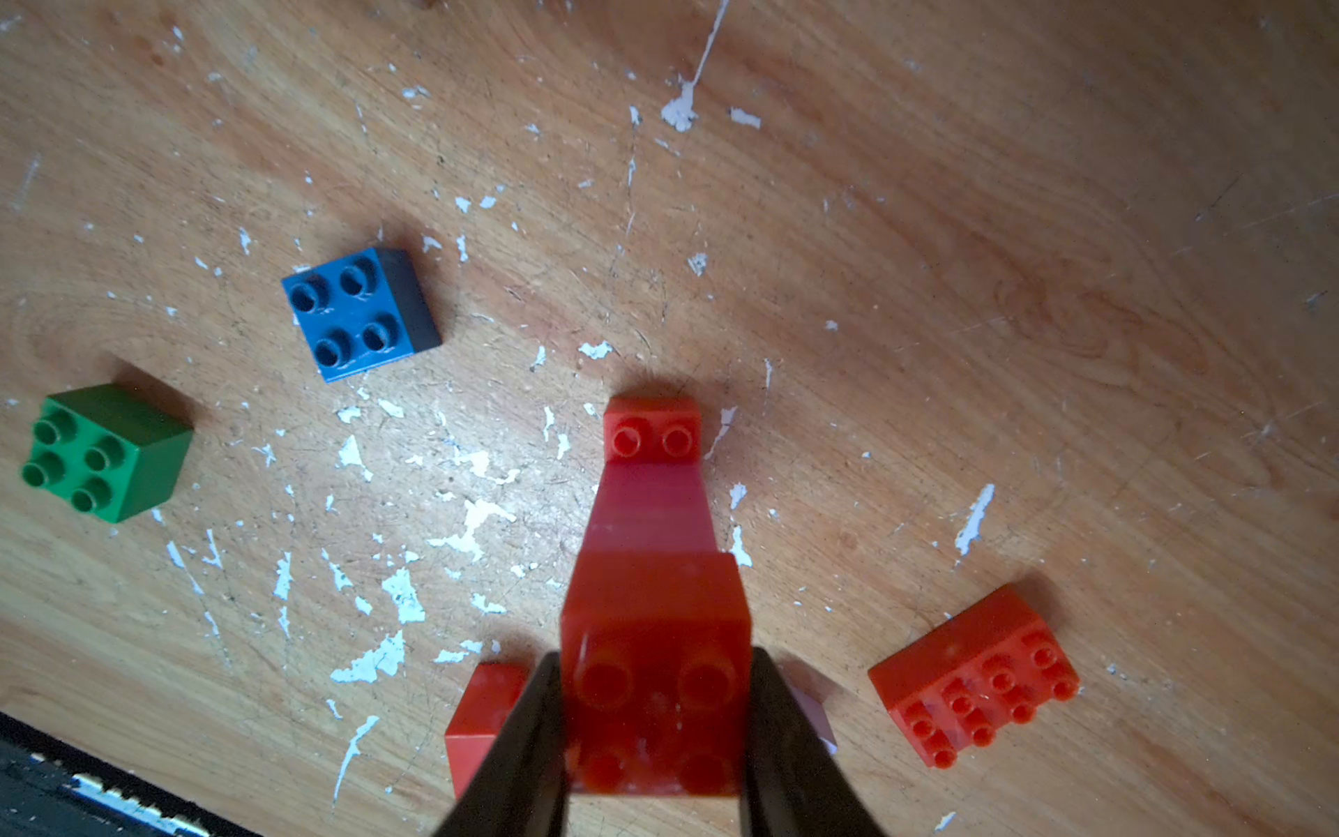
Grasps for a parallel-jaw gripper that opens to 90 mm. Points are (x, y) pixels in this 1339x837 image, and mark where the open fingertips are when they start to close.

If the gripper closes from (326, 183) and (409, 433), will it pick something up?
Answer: Yes

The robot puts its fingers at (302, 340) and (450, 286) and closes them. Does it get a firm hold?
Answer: Yes

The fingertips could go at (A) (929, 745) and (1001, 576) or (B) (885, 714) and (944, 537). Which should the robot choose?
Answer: A

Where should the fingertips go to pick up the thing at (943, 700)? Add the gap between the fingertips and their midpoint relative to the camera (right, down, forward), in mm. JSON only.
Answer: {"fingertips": [[867, 717], [1054, 610]], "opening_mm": 82, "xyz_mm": [121, 96, 187]}

